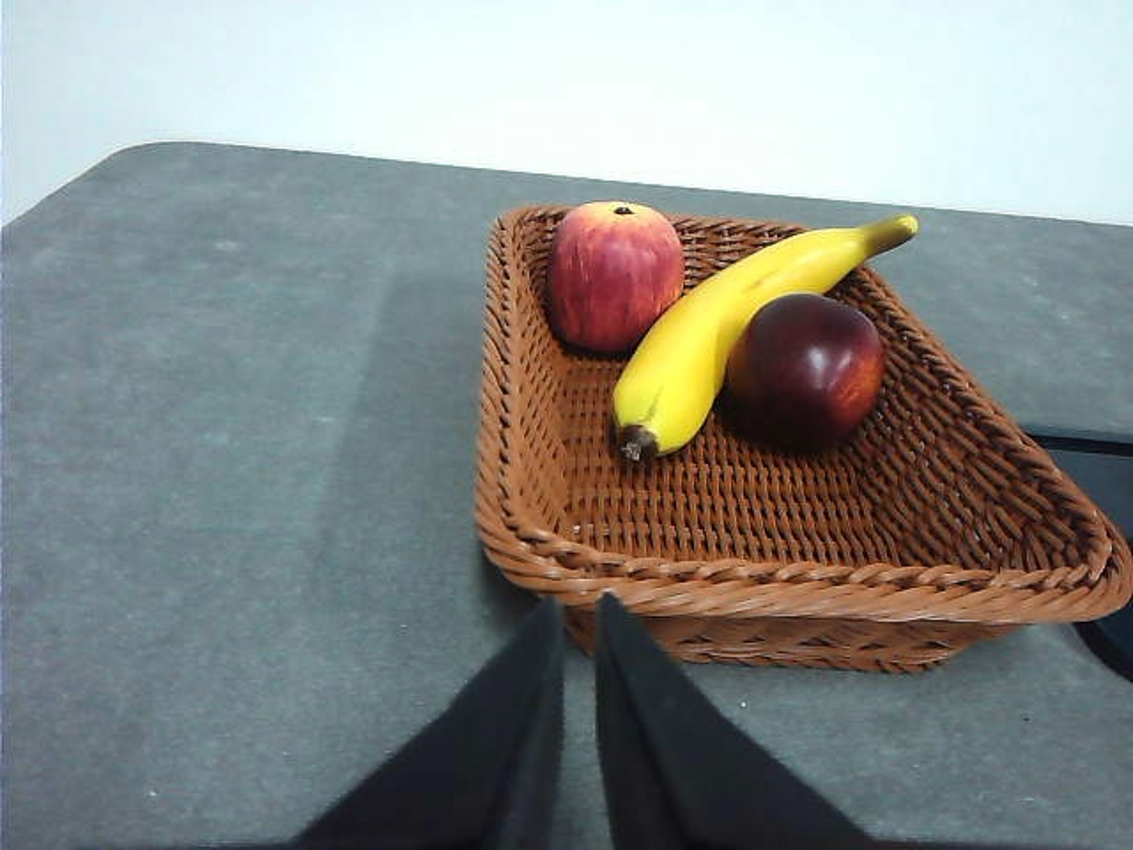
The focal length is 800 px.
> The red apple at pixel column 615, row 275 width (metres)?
About 0.066 metres
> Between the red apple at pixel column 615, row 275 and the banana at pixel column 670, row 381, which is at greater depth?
The red apple
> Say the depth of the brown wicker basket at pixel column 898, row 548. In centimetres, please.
About 31.1 centimetres
